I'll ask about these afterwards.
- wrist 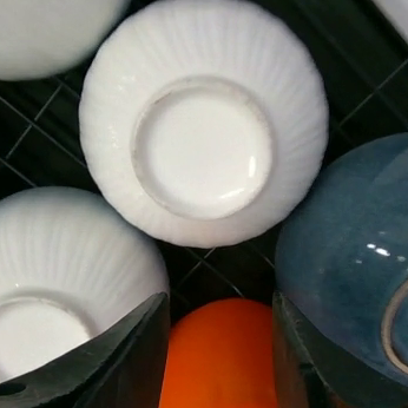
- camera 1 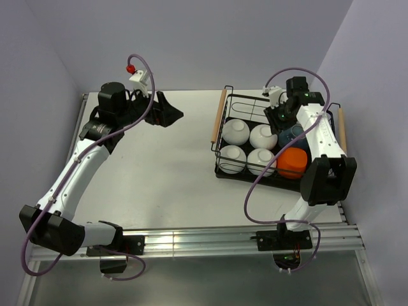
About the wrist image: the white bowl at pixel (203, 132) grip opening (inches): 3.9
